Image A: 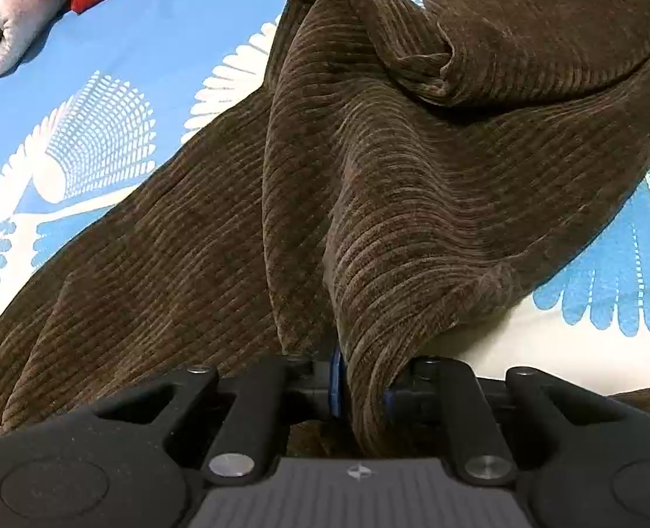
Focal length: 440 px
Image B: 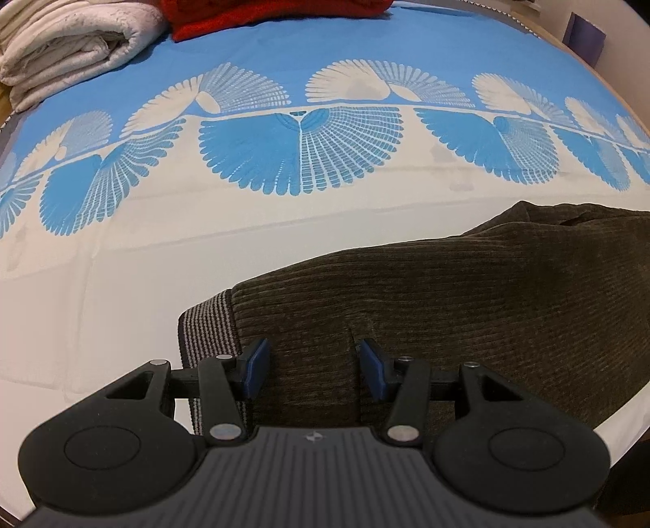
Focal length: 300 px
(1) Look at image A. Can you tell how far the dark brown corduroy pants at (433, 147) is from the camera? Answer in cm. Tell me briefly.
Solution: That's 18.1 cm.
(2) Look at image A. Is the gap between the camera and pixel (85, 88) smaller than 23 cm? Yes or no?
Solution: No.
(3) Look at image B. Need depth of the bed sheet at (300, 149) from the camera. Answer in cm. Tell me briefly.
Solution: About 33.9 cm from the camera.
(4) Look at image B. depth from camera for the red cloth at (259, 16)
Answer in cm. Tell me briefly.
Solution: Roughly 52.7 cm.
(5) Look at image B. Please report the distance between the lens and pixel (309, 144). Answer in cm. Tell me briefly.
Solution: Depth: 34.4 cm.
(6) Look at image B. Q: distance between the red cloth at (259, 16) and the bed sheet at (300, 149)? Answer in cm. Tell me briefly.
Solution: 52.0 cm
